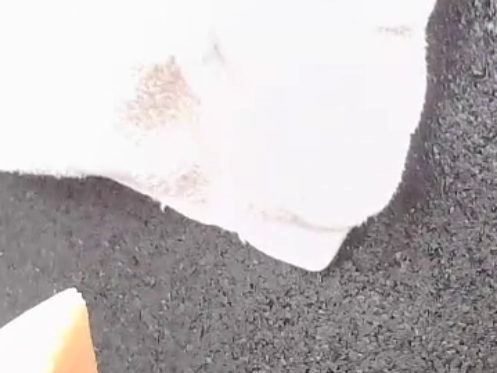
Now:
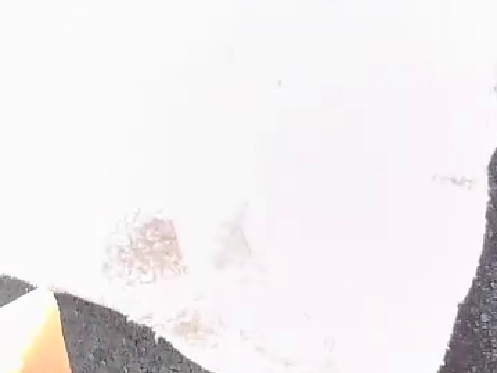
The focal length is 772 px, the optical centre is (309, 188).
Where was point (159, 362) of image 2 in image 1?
[167, 236]
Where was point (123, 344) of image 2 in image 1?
[135, 226]
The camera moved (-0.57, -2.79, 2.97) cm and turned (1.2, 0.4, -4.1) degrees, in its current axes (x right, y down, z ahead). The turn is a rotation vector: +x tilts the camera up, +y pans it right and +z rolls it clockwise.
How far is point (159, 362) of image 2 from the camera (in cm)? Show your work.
In image 1: (167, 236)
Lens distortion: too large to triangulate
Estimated depth ≈ 18.0 cm
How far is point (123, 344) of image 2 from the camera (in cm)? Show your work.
In image 1: (135, 226)
Lens distortion: too large to triangulate
Estimated depth ≈ 18.6 cm
